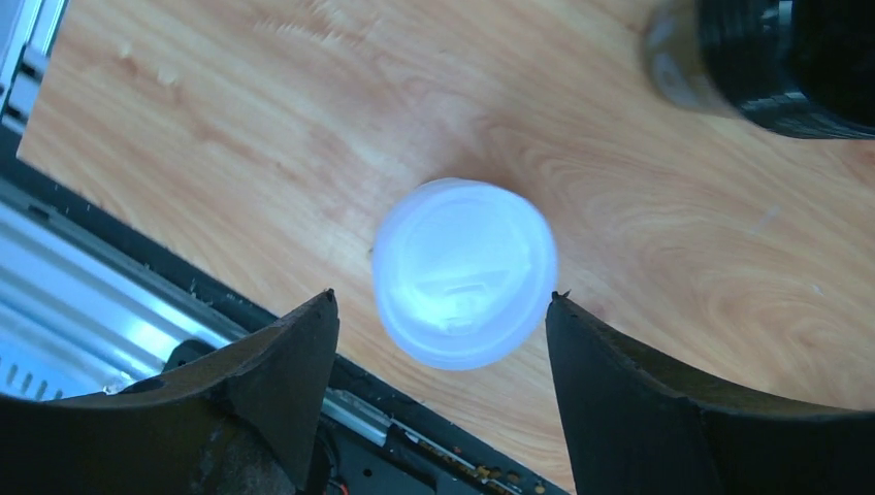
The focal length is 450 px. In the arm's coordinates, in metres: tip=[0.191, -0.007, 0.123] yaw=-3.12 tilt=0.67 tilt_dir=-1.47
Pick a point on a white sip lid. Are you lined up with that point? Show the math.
White sip lid: at (465, 268)
Spot straight below the gripper: (451, 254)
Error right in the picture: about 0.008 m
Error up in the picture: about -0.007 m
Picture right, in the arm's axes = (cos(yaw), sin(yaw)) = (cos(-3.12), sin(-3.12)) = (-1.000, -0.022)
Picture up, in the arm's axes = (-sin(yaw), cos(yaw)) = (0.022, -1.000)
Move = error right * picture right + error up * picture up = 0.008 * (-1.000, -0.022) + (-0.007) * (0.022, -1.000) = (-0.008, 0.007) m
Target = tip + move = (0.191, -0.007) + (-0.008, 0.007) = (0.183, 0.000) m
Length of the move = sqrt((-0.008)^2 + 0.007^2) = 0.011 m
Lined up (within 0.02 m)? 0.011 < 0.02, so yes
